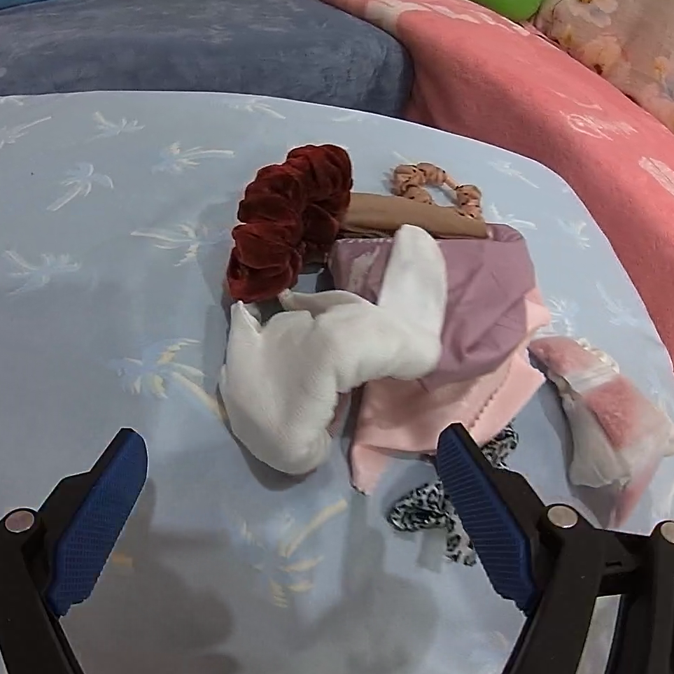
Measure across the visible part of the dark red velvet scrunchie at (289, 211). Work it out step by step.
Actual size ≈ 7.7 cm
Edges: (255, 301), (317, 146)
Size in pixels = √((317 - 255)² + (301 - 146)²) = 167 px
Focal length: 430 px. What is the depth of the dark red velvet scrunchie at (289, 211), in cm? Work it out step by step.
Distance = focal length × actual size / size in pixels = 430 × 7.7 / 167 = 19.8 cm
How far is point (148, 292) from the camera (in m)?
0.212
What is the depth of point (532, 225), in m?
0.321
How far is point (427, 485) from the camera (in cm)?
16.4
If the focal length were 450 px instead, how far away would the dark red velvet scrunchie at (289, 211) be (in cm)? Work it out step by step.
Distance = focal length × actual size / size in pixels = 450 × 7.7 / 167 = 20.7 cm
